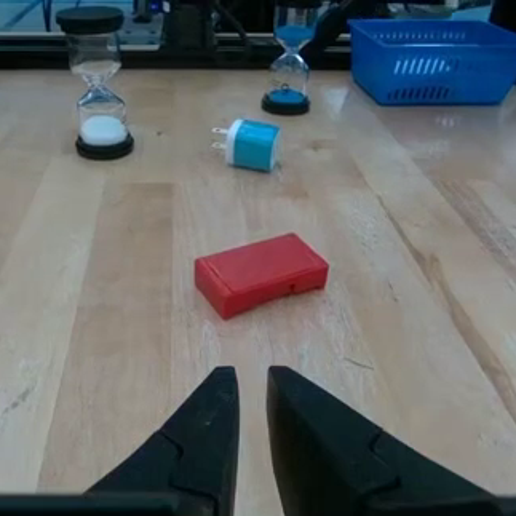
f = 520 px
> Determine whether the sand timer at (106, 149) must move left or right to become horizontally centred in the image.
right
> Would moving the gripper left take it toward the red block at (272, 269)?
no
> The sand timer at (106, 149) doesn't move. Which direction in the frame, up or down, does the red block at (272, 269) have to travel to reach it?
up
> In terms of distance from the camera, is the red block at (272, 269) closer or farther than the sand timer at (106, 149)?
closer
